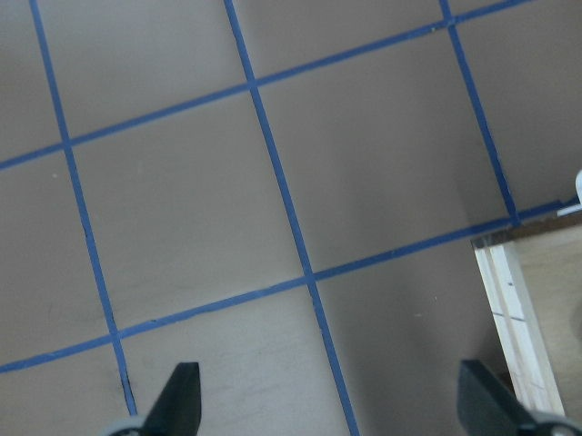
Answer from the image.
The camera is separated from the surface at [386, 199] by 19 in.
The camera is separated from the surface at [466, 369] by 5 in.
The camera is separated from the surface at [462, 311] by 19 in.
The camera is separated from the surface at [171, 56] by 20 in.
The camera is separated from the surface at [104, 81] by 21 in.
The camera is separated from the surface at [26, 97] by 21 in.
